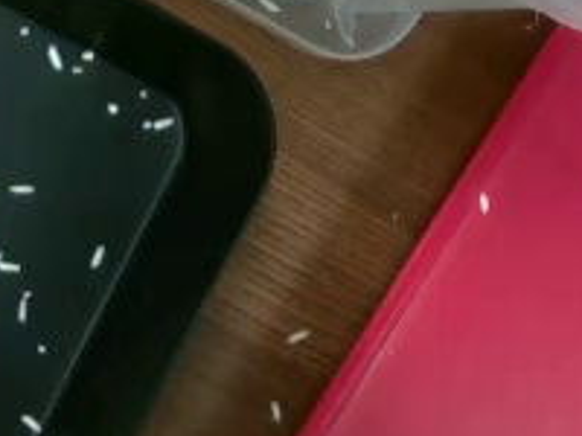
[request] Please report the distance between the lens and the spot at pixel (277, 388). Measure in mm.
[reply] 281 millimeters or so.
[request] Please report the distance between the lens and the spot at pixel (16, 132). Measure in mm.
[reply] 240 millimeters or so.
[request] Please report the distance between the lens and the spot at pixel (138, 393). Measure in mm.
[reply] 239 millimeters or so.
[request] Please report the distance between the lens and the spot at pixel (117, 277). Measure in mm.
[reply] 255 millimeters or so.
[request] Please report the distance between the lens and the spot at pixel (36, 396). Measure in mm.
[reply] 251 millimeters or so.
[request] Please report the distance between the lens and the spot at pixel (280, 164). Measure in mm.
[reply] 273 millimeters or so.
